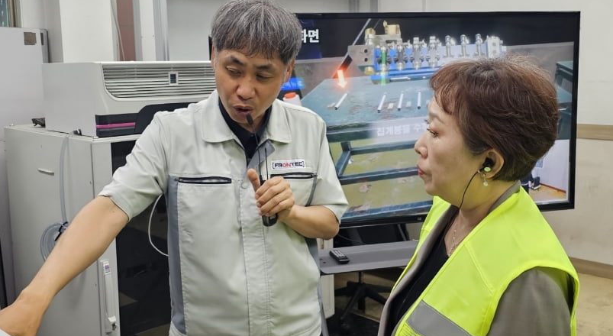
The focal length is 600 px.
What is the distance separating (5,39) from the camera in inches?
132

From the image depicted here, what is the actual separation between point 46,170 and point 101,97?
0.48m

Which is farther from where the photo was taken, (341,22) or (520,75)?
(341,22)

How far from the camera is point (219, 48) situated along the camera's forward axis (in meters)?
1.34

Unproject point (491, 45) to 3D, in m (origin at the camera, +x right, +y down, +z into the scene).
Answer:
(0.91, -0.60, 2.95)

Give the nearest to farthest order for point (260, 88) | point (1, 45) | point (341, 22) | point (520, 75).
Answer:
1. point (520, 75)
2. point (260, 88)
3. point (341, 22)
4. point (1, 45)

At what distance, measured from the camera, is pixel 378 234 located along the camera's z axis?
158 inches

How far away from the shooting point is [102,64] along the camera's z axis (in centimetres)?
222

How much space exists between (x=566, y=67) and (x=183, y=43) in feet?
8.84

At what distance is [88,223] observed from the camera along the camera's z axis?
1.22 m

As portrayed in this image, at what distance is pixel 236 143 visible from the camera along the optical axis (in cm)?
141

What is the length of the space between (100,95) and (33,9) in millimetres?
1824

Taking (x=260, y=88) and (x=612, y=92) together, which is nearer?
(x=260, y=88)

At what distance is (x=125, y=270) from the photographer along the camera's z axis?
249 cm

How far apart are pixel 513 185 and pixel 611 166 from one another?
378cm

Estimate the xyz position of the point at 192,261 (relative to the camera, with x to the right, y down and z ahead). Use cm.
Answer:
(-26, 21, 138)

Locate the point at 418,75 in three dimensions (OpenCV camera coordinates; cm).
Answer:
(53, -43, 282)

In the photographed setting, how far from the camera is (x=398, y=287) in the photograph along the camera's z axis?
1194 millimetres

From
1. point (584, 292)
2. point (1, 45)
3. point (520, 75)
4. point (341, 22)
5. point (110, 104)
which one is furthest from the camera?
point (584, 292)

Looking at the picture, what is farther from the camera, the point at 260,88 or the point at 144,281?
the point at 144,281

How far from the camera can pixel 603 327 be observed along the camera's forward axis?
11.9 ft

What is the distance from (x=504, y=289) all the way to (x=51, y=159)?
203 cm

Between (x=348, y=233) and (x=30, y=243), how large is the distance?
152cm
